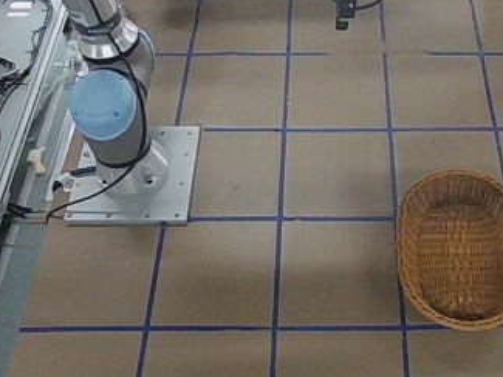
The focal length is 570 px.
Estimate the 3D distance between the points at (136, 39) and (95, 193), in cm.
32.8
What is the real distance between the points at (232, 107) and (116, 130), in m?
0.357
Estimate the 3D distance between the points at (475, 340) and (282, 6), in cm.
101.5
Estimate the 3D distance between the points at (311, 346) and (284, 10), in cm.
93.5
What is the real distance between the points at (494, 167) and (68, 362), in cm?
94.2
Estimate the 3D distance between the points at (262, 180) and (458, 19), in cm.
70.2
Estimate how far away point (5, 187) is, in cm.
204.1
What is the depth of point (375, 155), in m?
1.262
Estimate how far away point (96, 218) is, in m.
1.179
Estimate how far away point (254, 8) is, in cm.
151.0
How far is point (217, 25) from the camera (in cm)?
147.2
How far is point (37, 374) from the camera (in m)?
1.025
